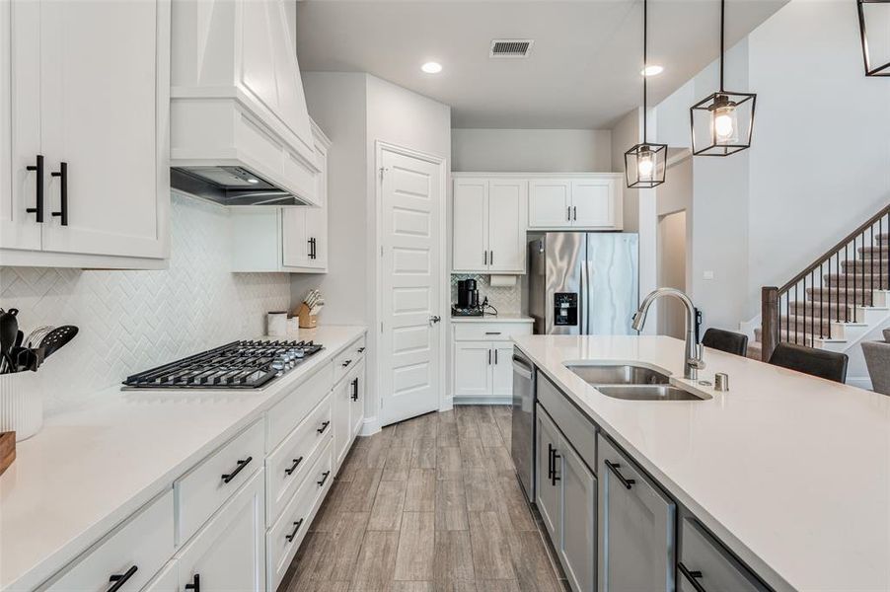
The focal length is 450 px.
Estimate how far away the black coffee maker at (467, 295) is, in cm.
503.5
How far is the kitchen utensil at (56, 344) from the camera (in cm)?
124.4
